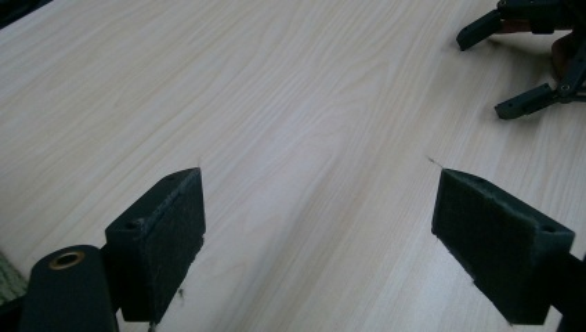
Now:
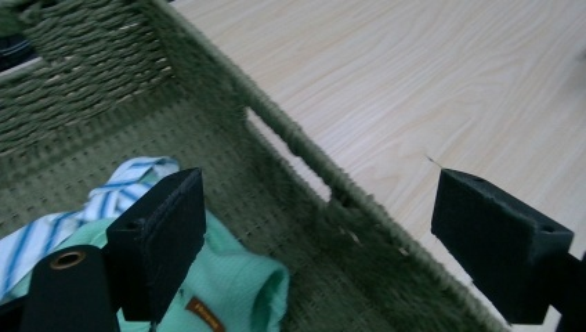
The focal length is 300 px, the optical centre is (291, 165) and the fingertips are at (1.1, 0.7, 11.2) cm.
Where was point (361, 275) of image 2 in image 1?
out of view
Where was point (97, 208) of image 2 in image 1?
out of view
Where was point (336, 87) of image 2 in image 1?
[166, 148]
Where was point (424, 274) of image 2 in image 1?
out of view
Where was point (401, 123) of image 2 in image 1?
[248, 183]
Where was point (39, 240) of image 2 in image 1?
out of view
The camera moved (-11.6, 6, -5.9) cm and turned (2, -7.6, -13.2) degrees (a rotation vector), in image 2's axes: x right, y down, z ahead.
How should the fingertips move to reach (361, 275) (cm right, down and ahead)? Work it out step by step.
Same point in image 1: out of view, so can't triangulate
Depth ≈ 19.4 cm
Right of the camera = (x - centre x) · depth / focal length = (361 - 291) · 19.4 / 300 = 4.5 cm
Down from the camera = (y - centre y) · depth / focal length = (275 - 165) · 19.4 / 300 = 7.1 cm
From the fingertips = (right, down, depth) - fingertips = (4.5, 7.1, 19.4) - (1.1, 0.7, 11.2) = (3.4, 6.4, 8.2) cm
Is that point where the fingertips would close? no
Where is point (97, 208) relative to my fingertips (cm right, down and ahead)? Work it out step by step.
Same point in image 1: out of view, so can't triangulate
Depth ≈ 20.4 cm
Right of the camera = (x - centre x) · depth / focal length = (97 - 291) · 20.4 / 300 = -13.2 cm
Down from the camera = (y - centre y) · depth / focal length = (208 - 165) · 20.4 / 300 = 2.9 cm
From the fingertips = (right, down, depth) - fingertips = (-13.2, 2.9, 20.4) - (1.1, 0.7, 11.2) = (-14.3, 2.2, 9.2) cm
Is that point where the fingertips would close? no
